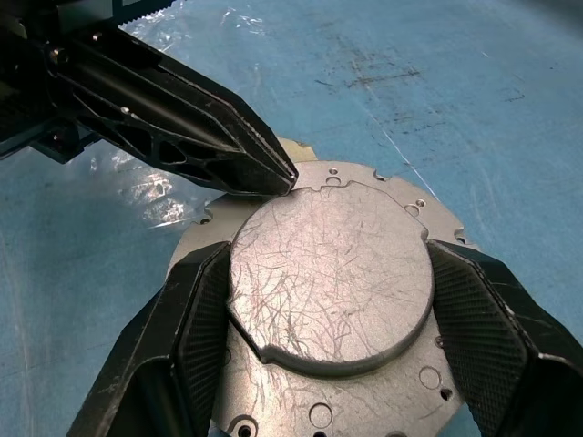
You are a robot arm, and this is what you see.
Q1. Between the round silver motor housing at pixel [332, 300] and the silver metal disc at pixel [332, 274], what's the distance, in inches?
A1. About 0.3 in.

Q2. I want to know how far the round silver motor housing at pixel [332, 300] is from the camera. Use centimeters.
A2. Roughly 8.9 cm.

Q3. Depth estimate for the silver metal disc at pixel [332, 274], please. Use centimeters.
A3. I'd say 9.4 cm.

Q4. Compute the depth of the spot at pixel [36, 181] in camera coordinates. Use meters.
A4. It's about 0.175 m away.

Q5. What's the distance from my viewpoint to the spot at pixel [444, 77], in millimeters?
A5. Depth: 254 mm.

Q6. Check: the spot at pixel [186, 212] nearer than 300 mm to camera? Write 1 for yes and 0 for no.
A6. 1

